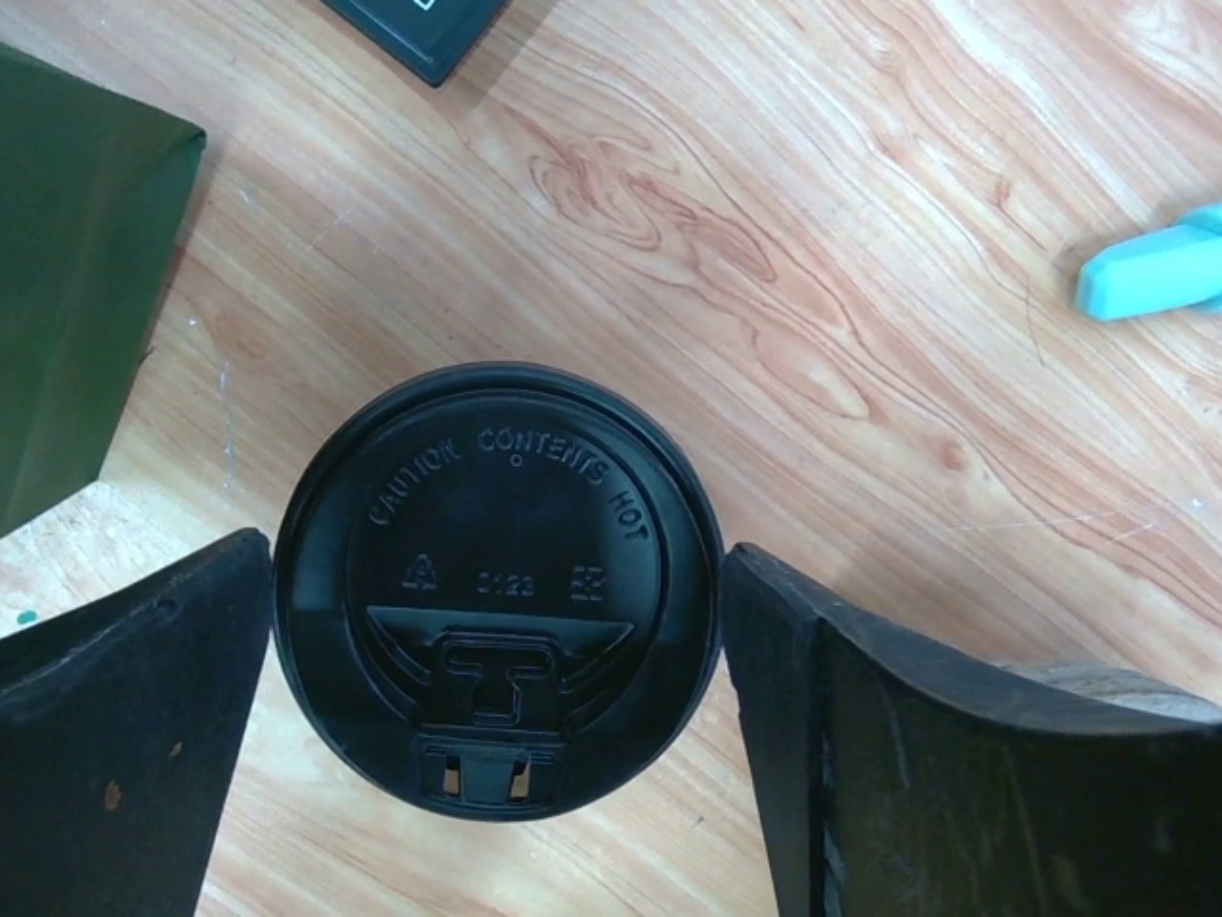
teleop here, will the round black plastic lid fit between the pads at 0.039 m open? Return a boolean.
false
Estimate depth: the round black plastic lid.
approx. 0.143 m
